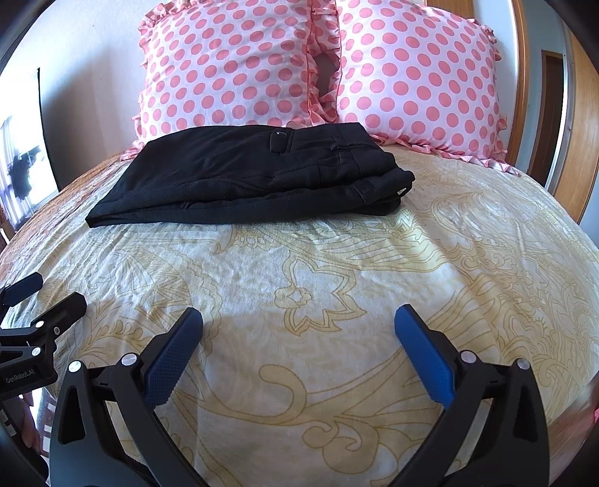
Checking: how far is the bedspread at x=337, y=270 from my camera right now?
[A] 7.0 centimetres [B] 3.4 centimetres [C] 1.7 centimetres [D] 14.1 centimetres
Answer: D
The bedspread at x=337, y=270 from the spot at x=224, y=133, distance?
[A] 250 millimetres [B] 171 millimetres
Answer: A
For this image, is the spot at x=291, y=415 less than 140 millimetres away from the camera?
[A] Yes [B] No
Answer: A
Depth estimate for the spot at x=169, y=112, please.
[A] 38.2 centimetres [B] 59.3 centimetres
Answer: A
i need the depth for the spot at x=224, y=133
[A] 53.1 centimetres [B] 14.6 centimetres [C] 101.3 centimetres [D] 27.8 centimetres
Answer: D
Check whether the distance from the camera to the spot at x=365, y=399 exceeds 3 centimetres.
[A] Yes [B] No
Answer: A
